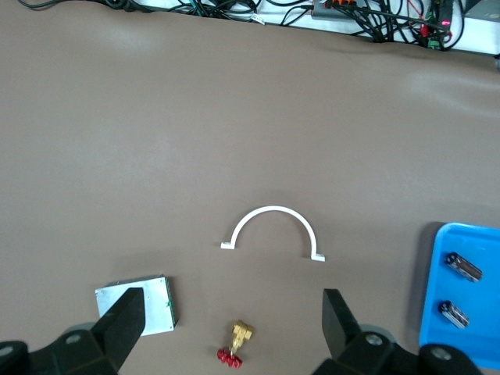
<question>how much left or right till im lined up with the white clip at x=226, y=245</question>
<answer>Left by 38 millimetres.</answer>
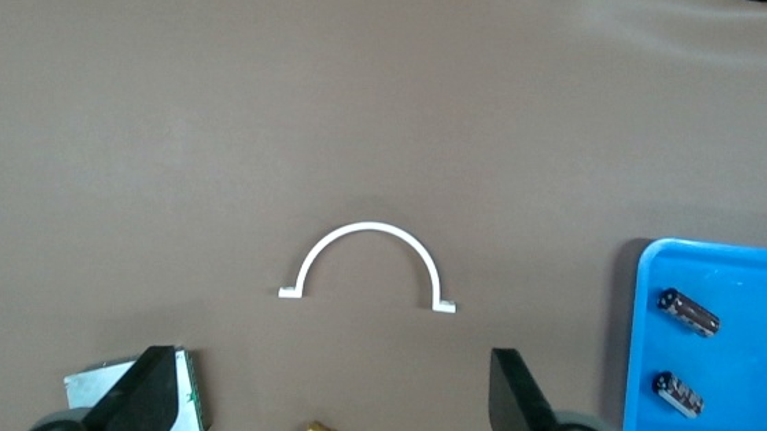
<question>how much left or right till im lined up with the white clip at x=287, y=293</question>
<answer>Left by 78 millimetres.</answer>
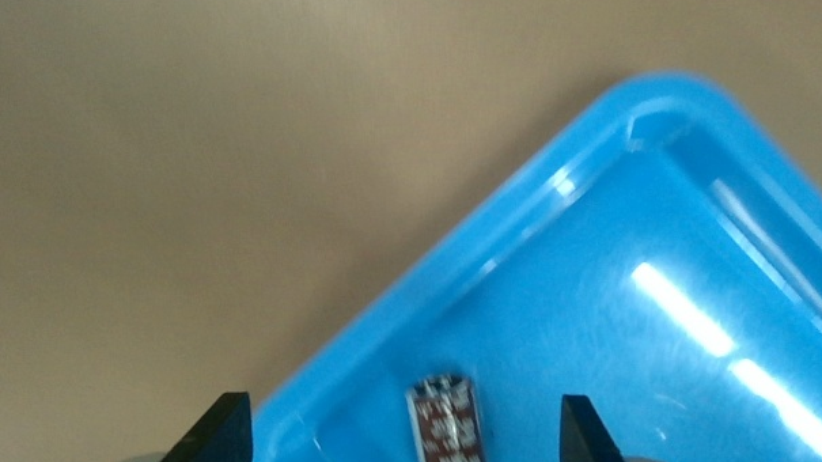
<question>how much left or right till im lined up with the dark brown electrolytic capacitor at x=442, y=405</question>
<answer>Right by 12 millimetres.</answer>
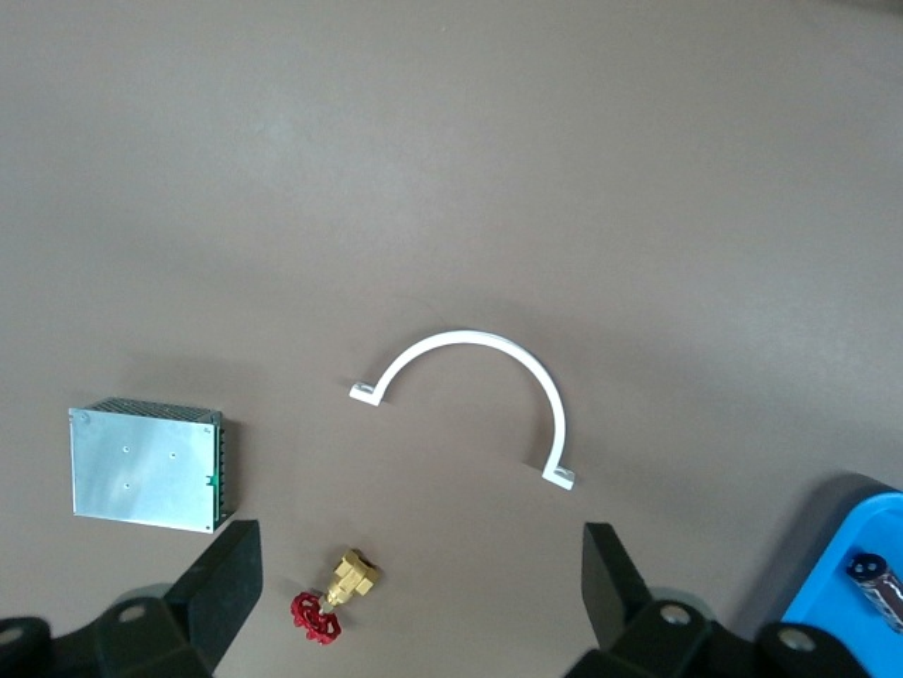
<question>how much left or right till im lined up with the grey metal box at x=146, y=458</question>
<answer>Left by 254 millimetres.</answer>
